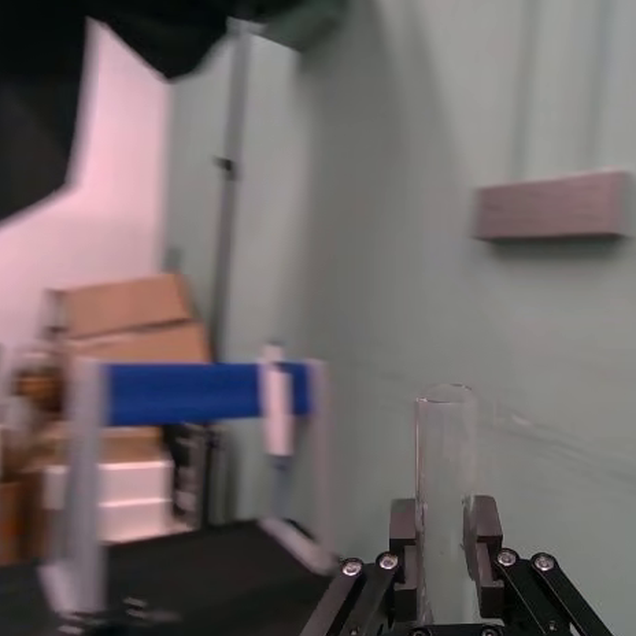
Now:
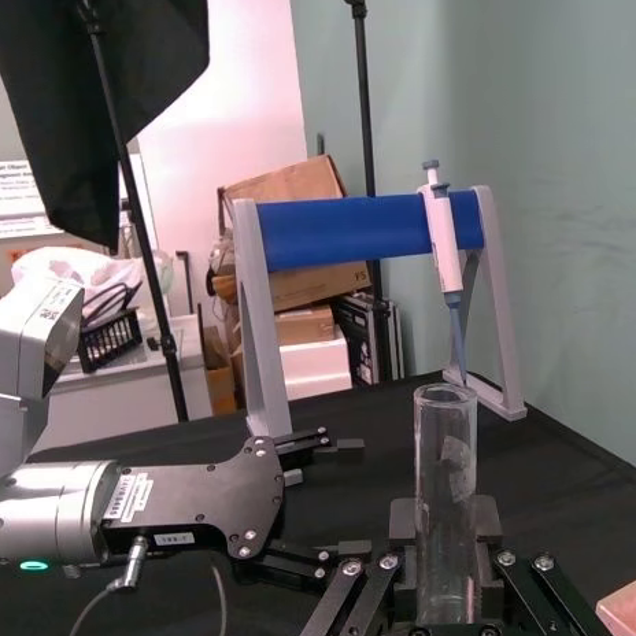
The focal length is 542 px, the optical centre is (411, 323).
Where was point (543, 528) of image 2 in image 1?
out of view
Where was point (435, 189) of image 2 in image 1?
[278, 365]
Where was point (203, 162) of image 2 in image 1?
[36, 253]
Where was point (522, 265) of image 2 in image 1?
[352, 412]
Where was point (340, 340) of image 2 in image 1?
[163, 462]
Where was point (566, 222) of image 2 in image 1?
[392, 382]
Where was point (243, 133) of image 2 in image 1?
[89, 232]
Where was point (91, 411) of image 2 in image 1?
out of view
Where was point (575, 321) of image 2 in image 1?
[392, 471]
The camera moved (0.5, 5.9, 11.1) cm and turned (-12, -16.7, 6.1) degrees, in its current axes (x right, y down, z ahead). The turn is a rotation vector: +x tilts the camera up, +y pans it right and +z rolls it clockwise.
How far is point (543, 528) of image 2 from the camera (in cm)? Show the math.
Same point in image 1: out of view, so can't triangulate
Depth: about 45.0 cm
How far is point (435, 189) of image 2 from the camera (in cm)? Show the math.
Same point in image 1: (278, 365)
Lens distortion: small
With the camera's turn undone = (278, 365) rotated by (12, 16.7, -6.1) degrees = (438, 256)
Shift in y = 256 - 189 = 67 px
Pixels from centre = 256 - 323 = -67 px
Depth = (focal length * move down - pixels from centre * move ahead) / shift = (542 * 5.9 - (-67) * 11.1) / 67 = (3197.8 - (-743.7)) / 67 = 3941.5 / 67 = 58.8 cm
